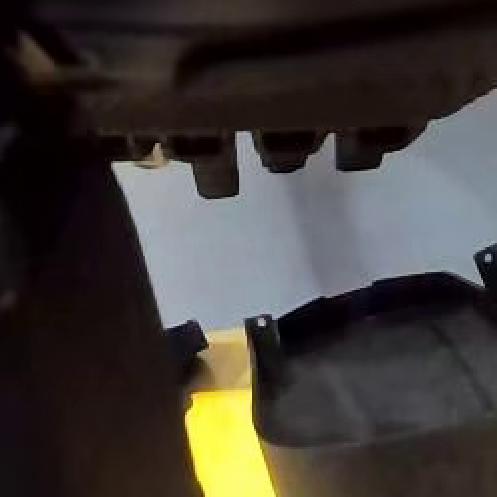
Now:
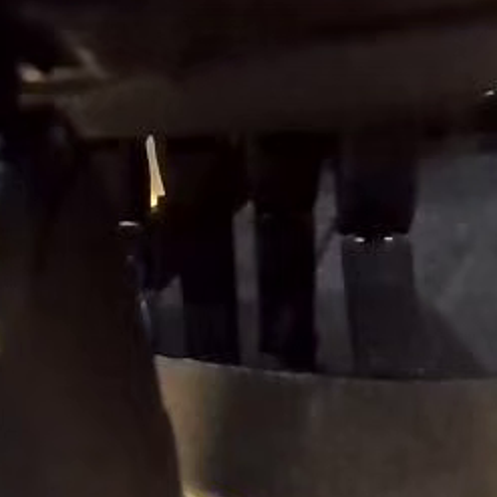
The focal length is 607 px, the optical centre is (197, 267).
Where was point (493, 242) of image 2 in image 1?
[480, 357]
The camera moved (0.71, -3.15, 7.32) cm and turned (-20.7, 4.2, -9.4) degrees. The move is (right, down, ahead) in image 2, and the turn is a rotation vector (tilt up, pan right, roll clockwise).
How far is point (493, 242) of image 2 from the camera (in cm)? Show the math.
Match in image 1: (480, 357)
Lens distortion: small
With the camera's turn undone = (480, 357) rotated by (20.7, -4.2, 9.4) degrees = (427, 177)
Disparity in x = 427 − 493 = -66 px
Pixels from centre = 427 − 197 = 230 px
Depth = (focal length × move right − pixels from centre × move ahead) / disparity = (607 × 0.71 − 230 × 7.32) / (-66) = (430.97 − 1683.6) / (-66) = -1252.63 / (-66) = 19.0 cm
